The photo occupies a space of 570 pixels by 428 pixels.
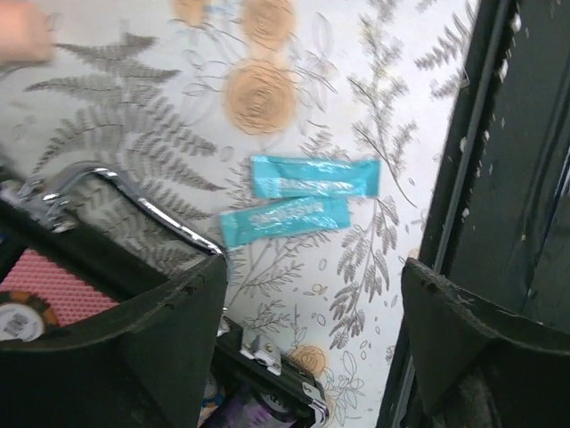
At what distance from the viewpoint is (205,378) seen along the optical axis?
0.117 meters

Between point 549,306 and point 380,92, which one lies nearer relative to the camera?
point 380,92

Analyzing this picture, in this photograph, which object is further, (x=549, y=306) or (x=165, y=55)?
(x=549, y=306)

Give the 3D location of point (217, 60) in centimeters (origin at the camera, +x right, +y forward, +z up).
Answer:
(-3.6, 21.1, 8.3)

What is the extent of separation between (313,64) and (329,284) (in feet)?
0.440

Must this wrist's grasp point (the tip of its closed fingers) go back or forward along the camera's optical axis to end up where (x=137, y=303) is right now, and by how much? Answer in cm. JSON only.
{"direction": "back", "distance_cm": 4.9}

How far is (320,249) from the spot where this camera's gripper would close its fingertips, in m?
0.093

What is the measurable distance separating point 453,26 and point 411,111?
0.052m

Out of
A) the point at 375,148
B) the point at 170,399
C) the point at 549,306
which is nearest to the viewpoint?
the point at 170,399

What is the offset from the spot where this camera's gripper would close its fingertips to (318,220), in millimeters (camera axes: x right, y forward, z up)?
(10, 84, 16)

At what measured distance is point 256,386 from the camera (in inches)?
8.49

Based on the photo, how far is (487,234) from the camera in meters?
0.243

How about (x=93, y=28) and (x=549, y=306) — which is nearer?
(x=93, y=28)

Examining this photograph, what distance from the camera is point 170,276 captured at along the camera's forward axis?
0.792 ft

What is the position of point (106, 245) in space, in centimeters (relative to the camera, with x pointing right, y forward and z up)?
(-9.4, 21.1, -1.7)

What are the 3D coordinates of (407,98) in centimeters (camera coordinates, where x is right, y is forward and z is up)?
(7.2, 22.0, 6.8)

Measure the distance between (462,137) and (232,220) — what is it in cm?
14.8

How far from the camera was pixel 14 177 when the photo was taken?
207 millimetres

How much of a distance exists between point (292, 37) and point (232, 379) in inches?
7.68

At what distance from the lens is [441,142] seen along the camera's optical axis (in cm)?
22.7

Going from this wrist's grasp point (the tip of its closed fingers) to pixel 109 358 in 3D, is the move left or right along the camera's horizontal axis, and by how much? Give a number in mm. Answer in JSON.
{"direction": "left", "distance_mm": 40}

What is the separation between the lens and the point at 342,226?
0.235m

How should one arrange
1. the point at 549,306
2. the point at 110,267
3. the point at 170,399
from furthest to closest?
the point at 549,306, the point at 110,267, the point at 170,399

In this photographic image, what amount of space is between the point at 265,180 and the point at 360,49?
91mm

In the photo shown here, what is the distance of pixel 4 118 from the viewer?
214 mm

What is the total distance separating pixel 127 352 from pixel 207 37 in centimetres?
18.1

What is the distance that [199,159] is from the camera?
224 mm
